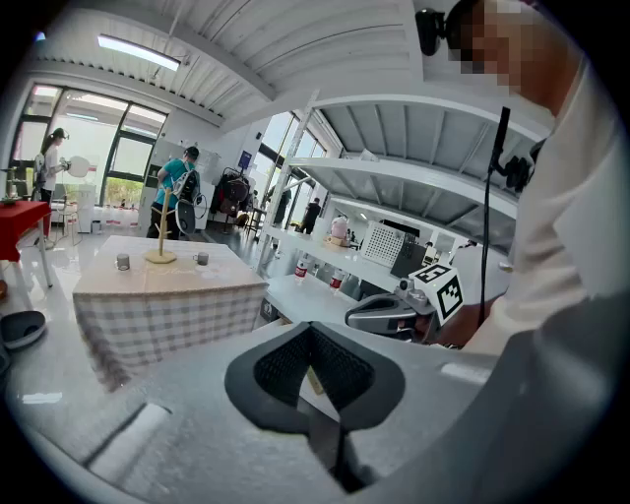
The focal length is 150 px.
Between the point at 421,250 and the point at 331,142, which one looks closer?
the point at 421,250

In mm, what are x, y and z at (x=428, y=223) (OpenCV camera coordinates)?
(805, -183, 880)

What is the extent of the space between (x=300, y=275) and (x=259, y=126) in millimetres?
4388

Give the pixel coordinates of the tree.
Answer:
[159, 237]

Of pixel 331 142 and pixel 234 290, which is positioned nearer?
pixel 234 290

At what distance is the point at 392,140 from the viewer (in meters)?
0.824

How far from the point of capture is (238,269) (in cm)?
78.0

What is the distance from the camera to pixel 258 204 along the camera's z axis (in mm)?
4516

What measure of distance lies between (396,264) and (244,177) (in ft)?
12.710

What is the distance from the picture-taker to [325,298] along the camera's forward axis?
102.5 cm

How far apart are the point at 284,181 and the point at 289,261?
2.297 meters

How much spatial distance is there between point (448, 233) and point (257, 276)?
124.4 cm

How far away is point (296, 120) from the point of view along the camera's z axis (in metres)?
4.227

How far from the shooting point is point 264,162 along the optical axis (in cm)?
413.4

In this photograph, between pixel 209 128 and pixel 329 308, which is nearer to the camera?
pixel 329 308

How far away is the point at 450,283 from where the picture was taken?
0.171 meters

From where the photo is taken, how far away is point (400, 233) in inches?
29.39

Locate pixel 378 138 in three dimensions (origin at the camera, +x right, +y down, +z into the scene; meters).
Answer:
(0.464, -0.799, 0.864)
